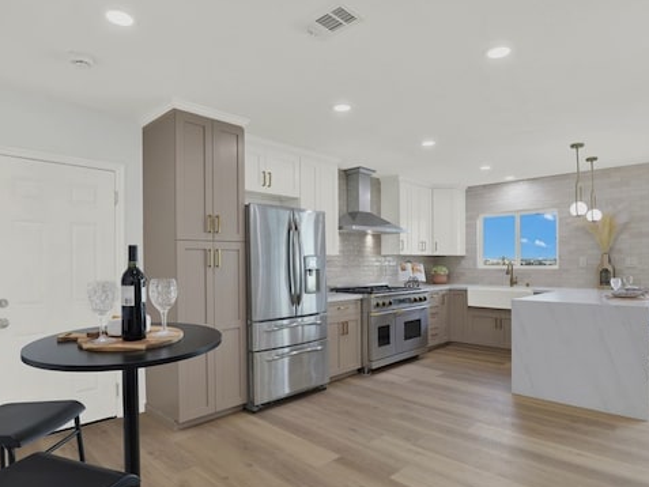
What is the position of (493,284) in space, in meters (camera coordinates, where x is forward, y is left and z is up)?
(6.45, -2.59, -0.64)

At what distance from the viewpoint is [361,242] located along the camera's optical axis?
5737 mm

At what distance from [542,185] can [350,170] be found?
2.84 meters

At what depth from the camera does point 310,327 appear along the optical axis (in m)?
3.98

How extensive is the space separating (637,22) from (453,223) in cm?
451

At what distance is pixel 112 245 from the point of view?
343cm

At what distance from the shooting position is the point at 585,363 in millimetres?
3503

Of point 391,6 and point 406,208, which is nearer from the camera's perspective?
point 391,6

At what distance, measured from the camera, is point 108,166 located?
3443 mm

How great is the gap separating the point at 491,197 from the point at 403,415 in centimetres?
429

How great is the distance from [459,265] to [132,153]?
16.9 ft

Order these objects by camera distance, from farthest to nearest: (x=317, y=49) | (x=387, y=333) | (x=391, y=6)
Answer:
(x=387, y=333) > (x=317, y=49) > (x=391, y=6)

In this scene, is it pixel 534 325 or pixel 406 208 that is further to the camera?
pixel 406 208

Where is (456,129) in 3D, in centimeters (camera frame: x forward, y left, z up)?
(394, -122, 104)

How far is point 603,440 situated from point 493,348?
2.96 m

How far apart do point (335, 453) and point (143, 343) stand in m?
1.71

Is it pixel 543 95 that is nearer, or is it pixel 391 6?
pixel 391 6

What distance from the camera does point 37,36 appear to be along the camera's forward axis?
2.29 meters

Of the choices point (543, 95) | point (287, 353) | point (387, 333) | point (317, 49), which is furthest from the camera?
point (387, 333)

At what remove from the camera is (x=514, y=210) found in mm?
6349

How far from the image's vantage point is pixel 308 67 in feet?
8.80

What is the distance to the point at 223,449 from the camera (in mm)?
2786

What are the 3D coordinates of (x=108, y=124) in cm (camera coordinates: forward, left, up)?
(347, 175, 96)
